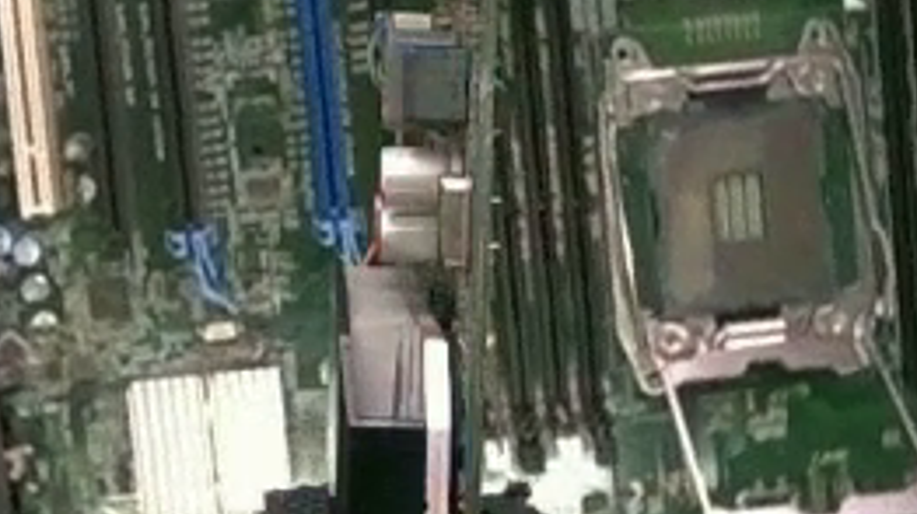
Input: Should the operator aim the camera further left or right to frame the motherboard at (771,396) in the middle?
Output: right
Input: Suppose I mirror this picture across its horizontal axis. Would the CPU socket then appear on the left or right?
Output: right
